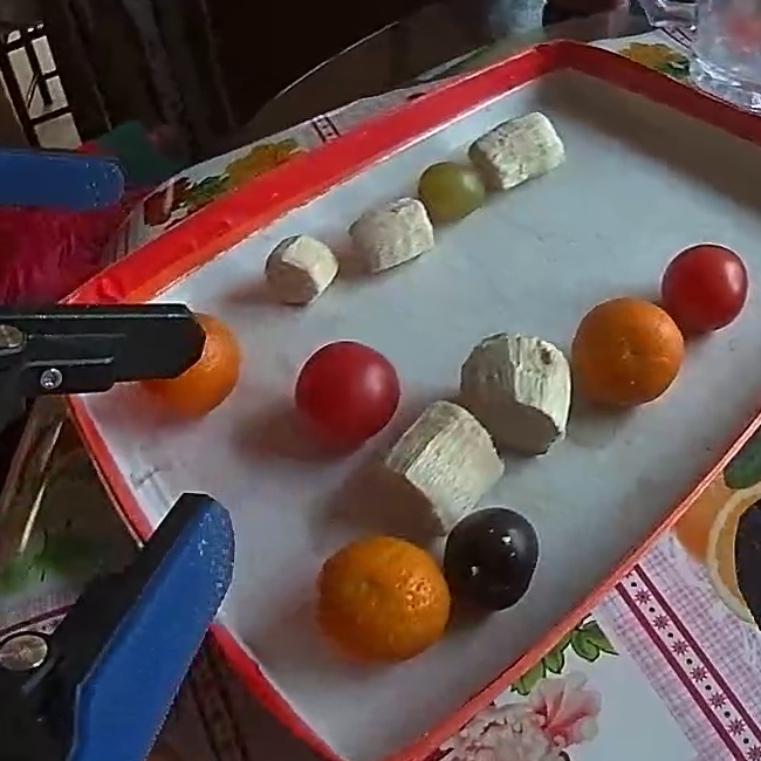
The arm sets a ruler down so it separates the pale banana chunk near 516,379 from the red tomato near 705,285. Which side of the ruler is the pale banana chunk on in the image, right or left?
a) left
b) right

a

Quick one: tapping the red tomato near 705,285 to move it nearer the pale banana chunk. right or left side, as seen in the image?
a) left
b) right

b

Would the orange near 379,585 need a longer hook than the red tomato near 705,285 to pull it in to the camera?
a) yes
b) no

b

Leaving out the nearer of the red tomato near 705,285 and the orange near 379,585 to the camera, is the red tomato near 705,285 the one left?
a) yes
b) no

a

